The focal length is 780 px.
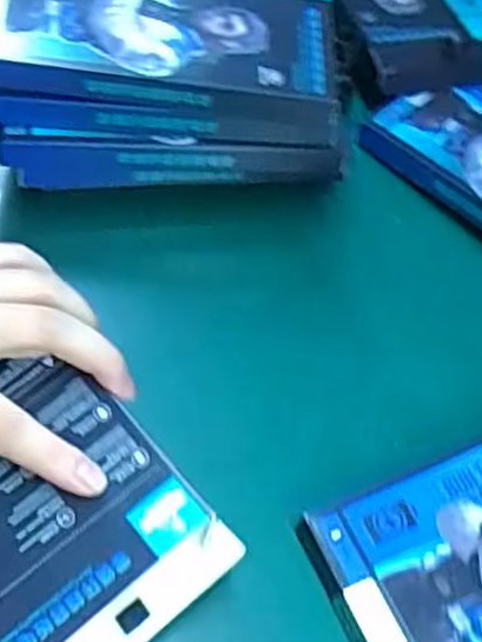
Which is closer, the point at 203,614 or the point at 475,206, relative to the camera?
the point at 203,614

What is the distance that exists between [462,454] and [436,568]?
5.3 cm

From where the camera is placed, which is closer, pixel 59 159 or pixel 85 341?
pixel 85 341

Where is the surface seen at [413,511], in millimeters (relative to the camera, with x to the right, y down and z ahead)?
(71, 79, 324)

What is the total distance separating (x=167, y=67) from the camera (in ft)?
1.120

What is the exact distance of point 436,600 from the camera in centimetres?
30.9

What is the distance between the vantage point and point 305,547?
0.319m

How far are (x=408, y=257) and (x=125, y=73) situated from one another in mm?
180

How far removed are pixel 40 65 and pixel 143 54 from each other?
45mm

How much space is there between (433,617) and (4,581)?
164 mm

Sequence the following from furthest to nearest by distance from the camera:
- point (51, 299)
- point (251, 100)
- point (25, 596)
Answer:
point (251, 100)
point (51, 299)
point (25, 596)

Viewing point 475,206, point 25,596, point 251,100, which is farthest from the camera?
point 475,206

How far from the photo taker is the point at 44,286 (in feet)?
1.043

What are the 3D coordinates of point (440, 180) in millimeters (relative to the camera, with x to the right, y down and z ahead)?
(108, -76, 431)

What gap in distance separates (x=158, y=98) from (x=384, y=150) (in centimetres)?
15.5

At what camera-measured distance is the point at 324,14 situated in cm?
38.5

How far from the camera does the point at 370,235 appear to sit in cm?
43.3

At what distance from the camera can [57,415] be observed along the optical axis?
1.027 ft

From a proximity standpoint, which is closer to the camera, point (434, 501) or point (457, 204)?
point (434, 501)

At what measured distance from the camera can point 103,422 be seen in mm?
313

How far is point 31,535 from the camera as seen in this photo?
0.291 m

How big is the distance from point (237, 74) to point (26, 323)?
0.473 feet

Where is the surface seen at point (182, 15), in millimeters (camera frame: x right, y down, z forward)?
(-27, -139, 359)
